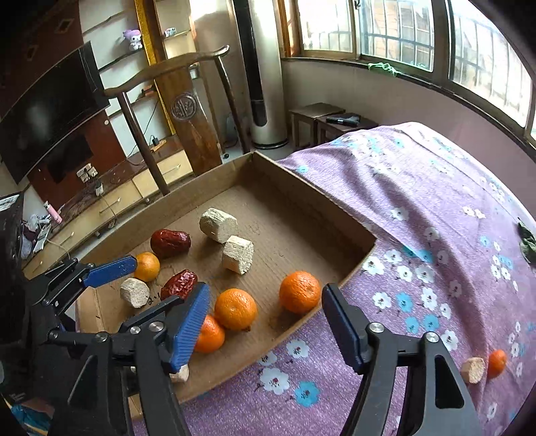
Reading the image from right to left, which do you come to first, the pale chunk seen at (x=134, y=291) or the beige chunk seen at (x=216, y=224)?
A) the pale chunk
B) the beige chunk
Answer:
B)
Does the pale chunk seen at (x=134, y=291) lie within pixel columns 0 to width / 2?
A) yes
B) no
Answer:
A)
